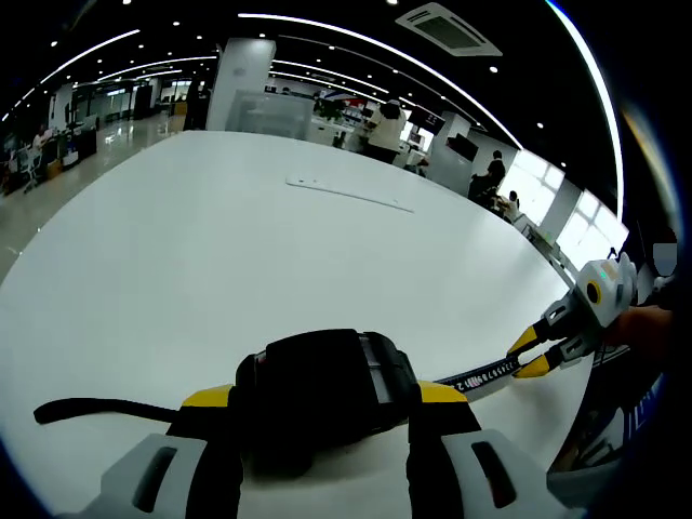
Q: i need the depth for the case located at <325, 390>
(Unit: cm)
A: 7.3 centimetres.
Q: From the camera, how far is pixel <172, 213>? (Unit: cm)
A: 24.3 centimetres.
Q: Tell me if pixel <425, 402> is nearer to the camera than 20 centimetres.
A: Yes.
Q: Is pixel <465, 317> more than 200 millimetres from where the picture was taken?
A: Yes.
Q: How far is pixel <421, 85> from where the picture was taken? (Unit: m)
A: 4.100 metres.
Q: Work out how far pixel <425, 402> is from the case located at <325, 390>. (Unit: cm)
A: 4.4 centimetres.
